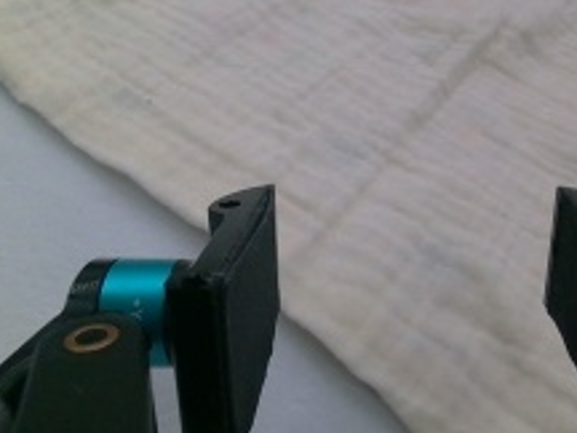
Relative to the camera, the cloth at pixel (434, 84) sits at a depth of twenty-one centimetres.
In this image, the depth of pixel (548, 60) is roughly twenty-three centimetres.
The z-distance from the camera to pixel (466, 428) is fourteen centimetres.
